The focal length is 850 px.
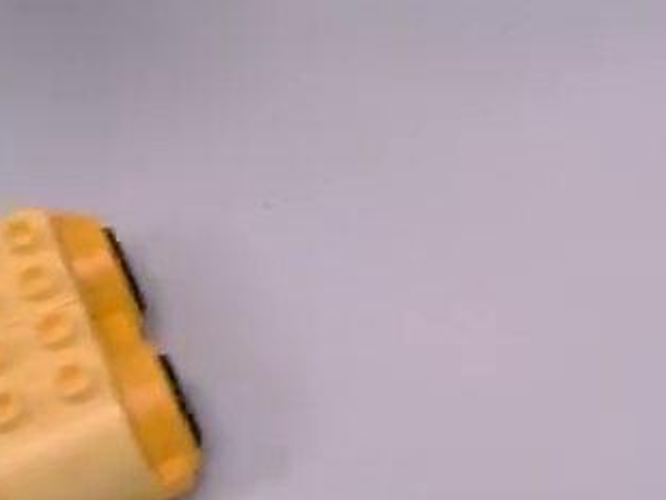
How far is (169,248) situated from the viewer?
27.9 centimetres

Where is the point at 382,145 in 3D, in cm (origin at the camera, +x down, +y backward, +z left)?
(-3.6, -30.3, -1.8)

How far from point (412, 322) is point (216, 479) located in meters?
0.07

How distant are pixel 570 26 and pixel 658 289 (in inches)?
5.07

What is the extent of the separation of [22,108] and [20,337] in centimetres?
13.2

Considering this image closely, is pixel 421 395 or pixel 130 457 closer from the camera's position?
pixel 130 457

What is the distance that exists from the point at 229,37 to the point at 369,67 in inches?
2.21

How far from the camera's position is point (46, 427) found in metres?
0.20

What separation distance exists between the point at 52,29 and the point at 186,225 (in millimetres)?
114

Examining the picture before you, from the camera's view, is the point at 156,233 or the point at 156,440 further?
the point at 156,233

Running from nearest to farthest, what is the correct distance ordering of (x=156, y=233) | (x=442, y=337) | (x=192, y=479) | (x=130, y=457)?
(x=130, y=457) → (x=192, y=479) → (x=442, y=337) → (x=156, y=233)

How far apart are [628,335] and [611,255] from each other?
1.20 inches

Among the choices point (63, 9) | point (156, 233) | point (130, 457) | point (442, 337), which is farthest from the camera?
point (63, 9)

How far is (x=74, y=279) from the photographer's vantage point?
23.0 centimetres

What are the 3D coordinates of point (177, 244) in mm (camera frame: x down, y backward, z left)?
(-1, -280, 49)

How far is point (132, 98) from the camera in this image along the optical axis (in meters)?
0.32

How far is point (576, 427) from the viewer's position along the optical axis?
23.4cm

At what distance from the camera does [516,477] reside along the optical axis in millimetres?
226

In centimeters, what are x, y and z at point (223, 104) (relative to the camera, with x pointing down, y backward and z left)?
(-5.2, -31.8, 3.9)

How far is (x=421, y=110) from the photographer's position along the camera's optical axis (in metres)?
0.31

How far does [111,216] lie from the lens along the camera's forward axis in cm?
28.8

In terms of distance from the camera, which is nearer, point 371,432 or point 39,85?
point 371,432

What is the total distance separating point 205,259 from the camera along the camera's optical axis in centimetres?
27.6
